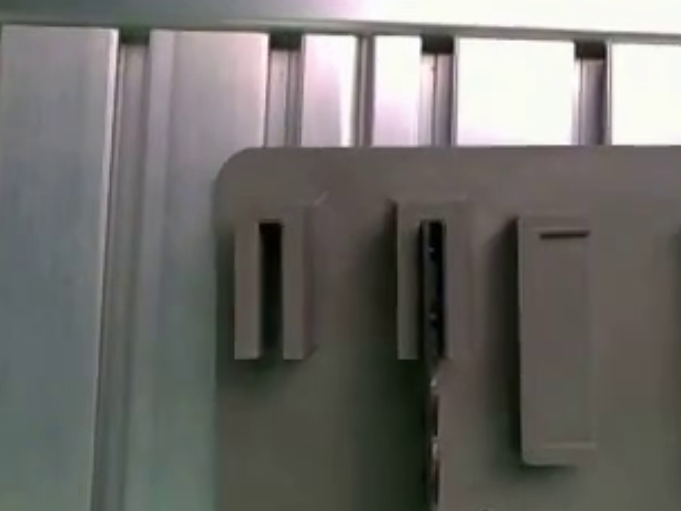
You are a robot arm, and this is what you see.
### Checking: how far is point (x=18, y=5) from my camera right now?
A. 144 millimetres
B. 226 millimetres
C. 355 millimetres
B.

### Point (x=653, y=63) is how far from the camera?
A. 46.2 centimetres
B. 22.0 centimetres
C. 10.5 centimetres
B.

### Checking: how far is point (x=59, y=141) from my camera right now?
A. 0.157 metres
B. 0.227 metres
B.

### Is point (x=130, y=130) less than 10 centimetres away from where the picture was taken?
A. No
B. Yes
A.

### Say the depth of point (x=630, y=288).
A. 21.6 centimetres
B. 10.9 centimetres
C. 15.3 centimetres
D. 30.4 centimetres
A.

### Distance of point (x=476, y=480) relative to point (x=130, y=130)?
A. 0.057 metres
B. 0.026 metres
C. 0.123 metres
C.

